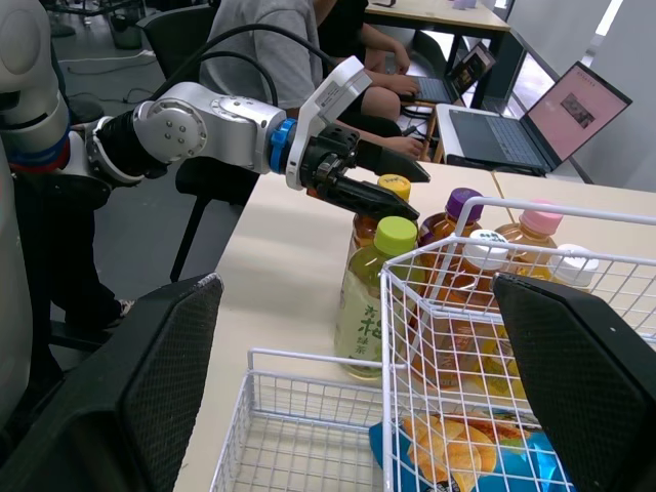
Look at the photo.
closest between the spot at <111, 346> and the spot at <332, 309> - The spot at <111, 346>
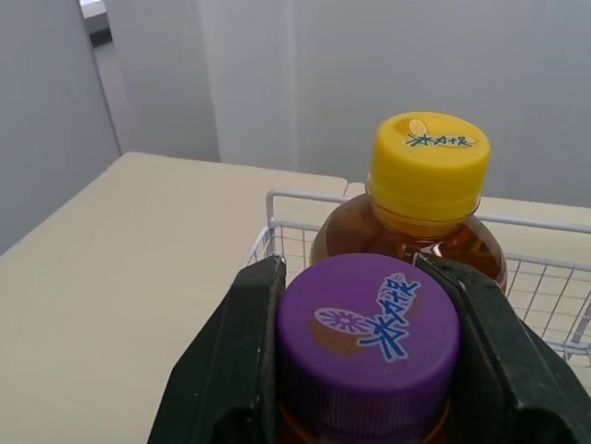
closest between the spot at <485, 302> and the spot at <105, 101> - The spot at <485, 302>
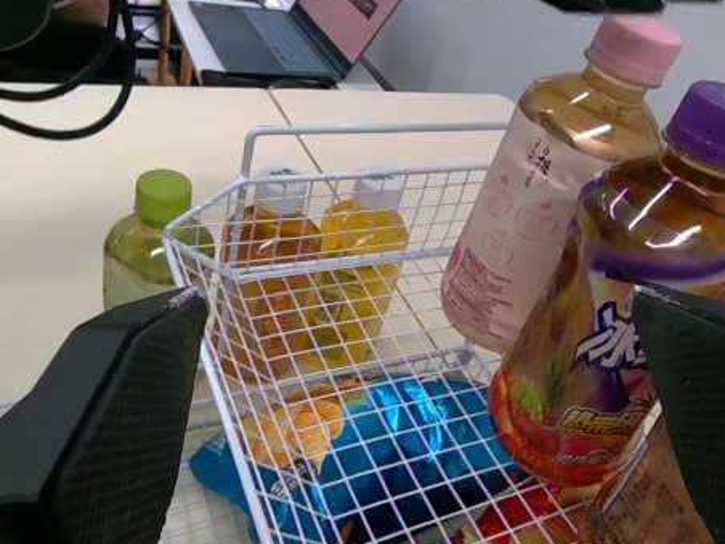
closest between the spot at <217, 499> and the spot at <502, 186> - The spot at <502, 186>
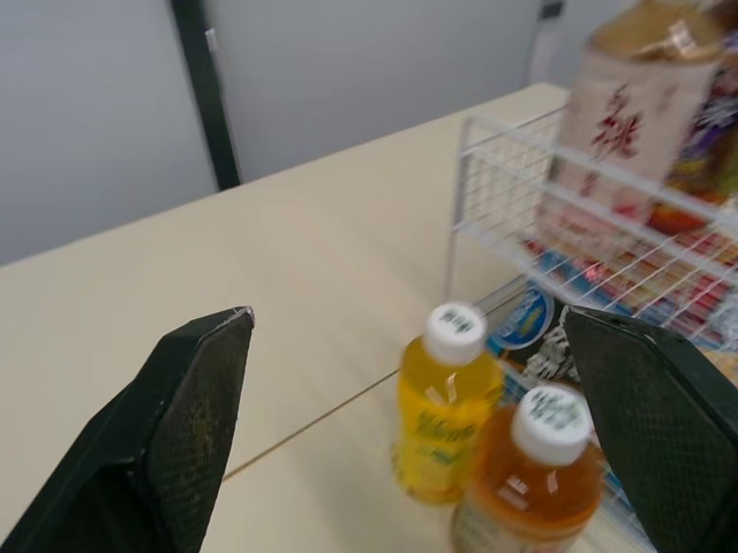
closest between the spot at <441, 350> and the spot at <205, 398> - The spot at <205, 398>
